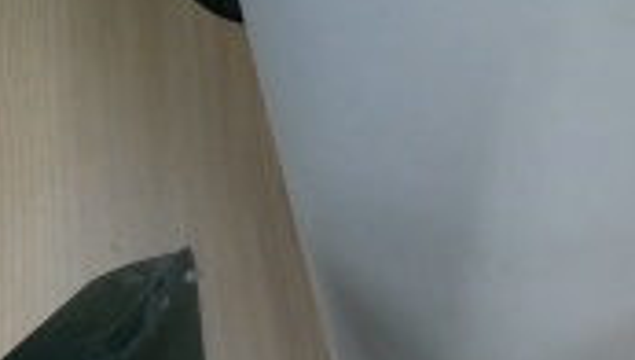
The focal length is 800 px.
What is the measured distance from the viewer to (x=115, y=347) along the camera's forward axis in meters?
0.078

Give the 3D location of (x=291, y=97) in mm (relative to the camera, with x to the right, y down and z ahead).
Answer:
(-3, -10, 101)

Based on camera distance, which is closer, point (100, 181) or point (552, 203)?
point (552, 203)

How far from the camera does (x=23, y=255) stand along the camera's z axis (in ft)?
0.712

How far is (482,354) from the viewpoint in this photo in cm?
10.6

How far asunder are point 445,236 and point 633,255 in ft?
0.081

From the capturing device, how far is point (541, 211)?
9.3 cm

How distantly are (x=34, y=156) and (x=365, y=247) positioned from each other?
0.151 meters

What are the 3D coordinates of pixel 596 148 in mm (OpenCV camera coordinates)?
(32, -4, 89)

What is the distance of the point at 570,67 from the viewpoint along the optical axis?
0.275 feet

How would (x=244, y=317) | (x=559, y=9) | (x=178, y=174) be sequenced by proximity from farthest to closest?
(x=178, y=174) → (x=244, y=317) → (x=559, y=9)

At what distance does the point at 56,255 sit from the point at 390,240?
0.136m

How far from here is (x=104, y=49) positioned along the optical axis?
0.799 feet

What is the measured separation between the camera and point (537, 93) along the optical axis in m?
0.086

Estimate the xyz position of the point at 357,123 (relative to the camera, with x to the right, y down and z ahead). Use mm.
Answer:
(5, -7, 95)

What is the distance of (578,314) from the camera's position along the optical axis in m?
0.101

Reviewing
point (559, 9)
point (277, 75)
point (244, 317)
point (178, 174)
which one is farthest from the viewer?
point (178, 174)

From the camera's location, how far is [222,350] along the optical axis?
19.0 centimetres

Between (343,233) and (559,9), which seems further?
(343,233)

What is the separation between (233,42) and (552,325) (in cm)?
15.3

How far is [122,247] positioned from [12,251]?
30mm

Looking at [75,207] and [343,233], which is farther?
[75,207]
